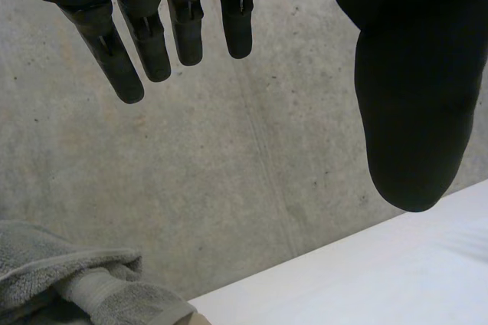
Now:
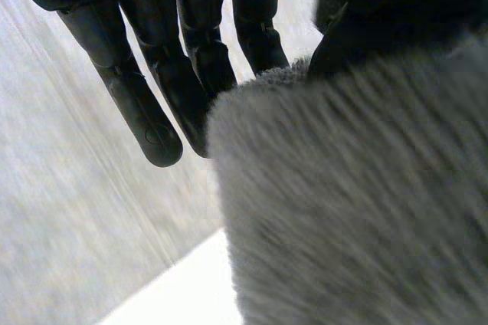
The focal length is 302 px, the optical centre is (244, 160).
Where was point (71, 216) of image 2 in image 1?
[225, 184]
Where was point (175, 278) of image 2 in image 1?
[300, 263]
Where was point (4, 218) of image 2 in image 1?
[180, 173]
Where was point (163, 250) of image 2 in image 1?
[291, 234]
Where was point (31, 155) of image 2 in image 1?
[207, 126]
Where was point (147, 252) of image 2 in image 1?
[277, 232]
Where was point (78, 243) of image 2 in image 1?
[226, 207]
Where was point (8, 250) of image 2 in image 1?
[178, 198]
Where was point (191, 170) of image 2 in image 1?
[330, 167]
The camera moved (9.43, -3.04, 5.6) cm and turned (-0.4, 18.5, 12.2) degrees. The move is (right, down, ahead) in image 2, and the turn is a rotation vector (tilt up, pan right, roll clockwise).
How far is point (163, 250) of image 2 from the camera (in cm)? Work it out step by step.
In image 1: (291, 234)
Lens distortion: small
Corrected for the turn = (291, 234) rotated by (0.4, -18.5, -12.2) degrees = (208, 230)
Shift in x = 208 - 163 = 45 px
Pixels from centre = 208 - 244 = -36 px
Depth = (focal length · move right - pixels from centre · move ahead) / shift = (302 · 9.43 - (-36) · 5.6) / 45 = (2847.86 - (-201.6)) / 45 = 3049.46 / 45 = 67.8 cm
